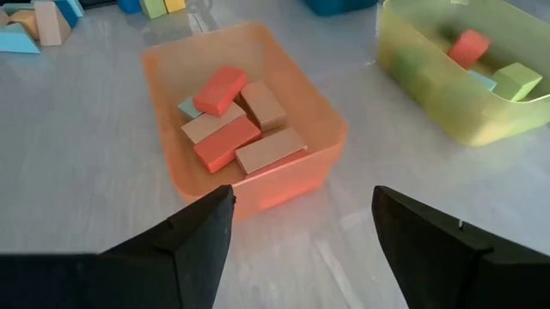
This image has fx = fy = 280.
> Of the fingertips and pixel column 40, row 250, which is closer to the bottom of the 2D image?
Pixel column 40, row 250 is nearer the bottom of the 2D image than the fingertips.
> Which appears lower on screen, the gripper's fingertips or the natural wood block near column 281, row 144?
The gripper's fingertips are lower in the camera image.
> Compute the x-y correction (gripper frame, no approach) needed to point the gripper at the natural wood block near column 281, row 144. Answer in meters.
In the end effector's frame, pointing the fingers straight at the natural wood block near column 281, row 144 calls for a shift of 0.005 meters to the left and 0.026 meters down.
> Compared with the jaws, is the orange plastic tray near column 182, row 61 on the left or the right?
Measured against the claw, the orange plastic tray near column 182, row 61 lies left.
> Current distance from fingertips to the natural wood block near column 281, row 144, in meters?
The gap from the gripper tips to the natural wood block near column 281, row 144 is around 0.150 meters.
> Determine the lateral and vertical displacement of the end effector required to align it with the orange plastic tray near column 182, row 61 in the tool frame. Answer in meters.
To line the gripper up with the orange plastic tray near column 182, row 61 in its own frame, it should move 0.106 meters to the left and 0.044 meters up.
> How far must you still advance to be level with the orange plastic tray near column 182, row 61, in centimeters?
The gripper's remaining advance to be level with the orange plastic tray near column 182, row 61 is 20.5 centimeters.
